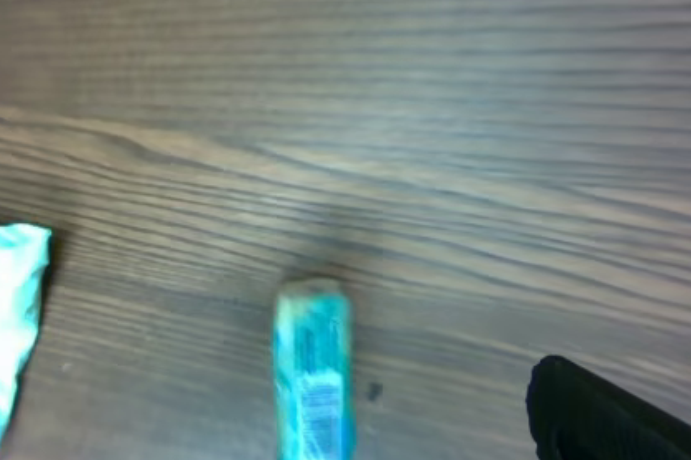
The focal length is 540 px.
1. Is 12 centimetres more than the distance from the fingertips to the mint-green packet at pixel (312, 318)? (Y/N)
Y
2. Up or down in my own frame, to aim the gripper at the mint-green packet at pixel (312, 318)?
down
